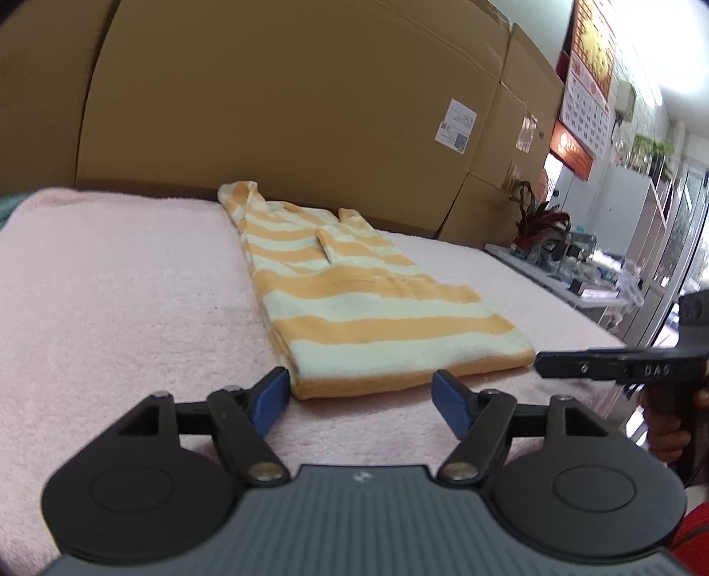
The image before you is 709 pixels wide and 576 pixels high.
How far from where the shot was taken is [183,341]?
163 mm

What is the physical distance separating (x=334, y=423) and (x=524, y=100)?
0.77 meters

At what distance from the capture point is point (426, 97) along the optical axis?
48.0 cm

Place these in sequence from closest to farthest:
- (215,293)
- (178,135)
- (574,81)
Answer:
(215,293), (178,135), (574,81)

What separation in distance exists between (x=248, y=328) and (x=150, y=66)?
365mm

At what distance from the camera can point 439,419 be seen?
170mm

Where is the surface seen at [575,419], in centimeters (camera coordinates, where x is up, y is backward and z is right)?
(-3.6, -7.5, 6.0)

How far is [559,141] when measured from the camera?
74.8 cm

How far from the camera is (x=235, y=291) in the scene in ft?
0.76

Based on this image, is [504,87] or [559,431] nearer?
[559,431]

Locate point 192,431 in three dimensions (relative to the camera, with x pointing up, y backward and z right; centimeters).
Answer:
(-4.5, -9.2, -5.7)

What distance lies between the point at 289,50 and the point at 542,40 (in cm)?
68.7

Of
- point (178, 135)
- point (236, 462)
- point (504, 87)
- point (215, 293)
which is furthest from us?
point (504, 87)

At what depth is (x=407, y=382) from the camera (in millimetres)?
173

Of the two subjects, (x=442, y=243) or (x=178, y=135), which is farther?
(x=442, y=243)

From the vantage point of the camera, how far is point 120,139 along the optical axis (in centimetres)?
30.3

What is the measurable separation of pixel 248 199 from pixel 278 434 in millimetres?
313

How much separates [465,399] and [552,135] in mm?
914

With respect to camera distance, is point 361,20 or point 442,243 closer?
point 361,20

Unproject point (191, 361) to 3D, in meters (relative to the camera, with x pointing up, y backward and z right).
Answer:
(-0.035, -0.152, -0.089)

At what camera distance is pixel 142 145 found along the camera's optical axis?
328mm

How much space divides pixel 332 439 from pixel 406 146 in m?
0.50

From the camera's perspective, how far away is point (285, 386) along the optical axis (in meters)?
0.14
